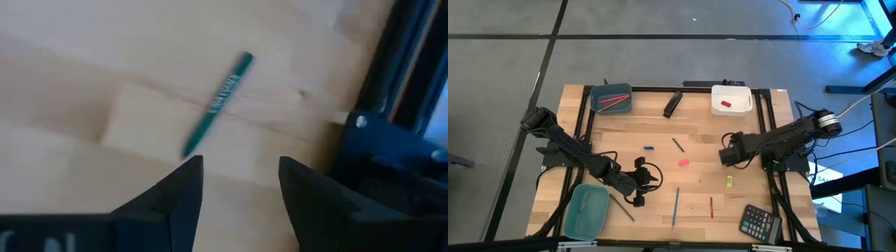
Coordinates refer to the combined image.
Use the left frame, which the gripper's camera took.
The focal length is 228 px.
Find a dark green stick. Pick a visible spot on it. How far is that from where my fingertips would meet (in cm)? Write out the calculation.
Where the fingertips would meet: at (244, 163), depth: about 10.9 cm
Dark green stick: at (218, 105), depth: about 16.5 cm
Forward = object depth - fingertip depth = 16.5 - 10.9 = 5.6 cm
Right of the fingertips: about -1.4 cm
Down from the fingertips: about -3.3 cm
Total distance = sqrt(forward^2 + right^2 + down^2) = sqrt(5.6^2 + (-1.4)^2 + (-3.3)^2) = 6.6 cm
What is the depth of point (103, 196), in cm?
15.4
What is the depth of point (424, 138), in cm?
18.9
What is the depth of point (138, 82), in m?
0.147
